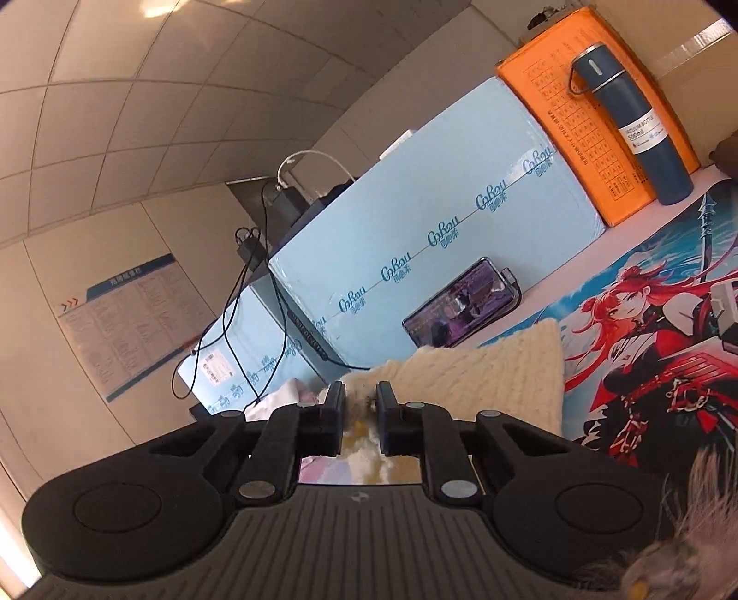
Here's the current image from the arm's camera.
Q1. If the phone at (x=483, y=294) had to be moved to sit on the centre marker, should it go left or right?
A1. Left.

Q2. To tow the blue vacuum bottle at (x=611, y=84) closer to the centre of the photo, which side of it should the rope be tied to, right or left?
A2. Left.

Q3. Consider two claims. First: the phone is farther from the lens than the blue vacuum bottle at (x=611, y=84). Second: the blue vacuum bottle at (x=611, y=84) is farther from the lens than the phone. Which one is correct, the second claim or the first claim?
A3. The first claim.

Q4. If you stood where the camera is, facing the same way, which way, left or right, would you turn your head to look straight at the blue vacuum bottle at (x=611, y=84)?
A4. Right.

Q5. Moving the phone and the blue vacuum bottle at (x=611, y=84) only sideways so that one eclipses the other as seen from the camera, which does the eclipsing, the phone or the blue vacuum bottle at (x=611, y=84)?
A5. The blue vacuum bottle.

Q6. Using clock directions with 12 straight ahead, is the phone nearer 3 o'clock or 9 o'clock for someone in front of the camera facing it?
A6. 9 o'clock.

